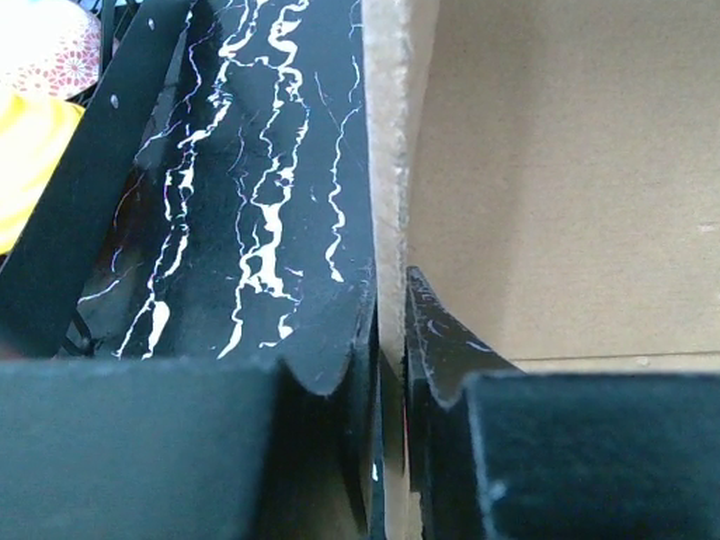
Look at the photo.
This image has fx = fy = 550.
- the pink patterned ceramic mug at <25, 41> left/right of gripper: left
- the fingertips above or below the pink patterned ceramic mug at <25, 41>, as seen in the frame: below
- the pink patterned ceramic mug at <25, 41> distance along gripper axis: 22.8 cm
